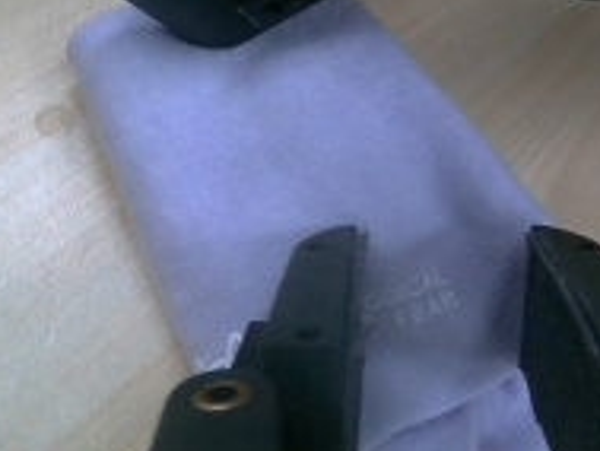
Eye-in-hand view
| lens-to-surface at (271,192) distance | 4.0 inches |
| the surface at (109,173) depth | 5.0 inches |
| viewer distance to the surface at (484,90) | 6.2 inches |
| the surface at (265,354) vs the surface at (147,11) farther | the surface at (147,11) |
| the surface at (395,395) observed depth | 3.7 inches |
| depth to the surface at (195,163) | 3.9 inches |
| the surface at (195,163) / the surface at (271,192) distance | 0.4 inches |
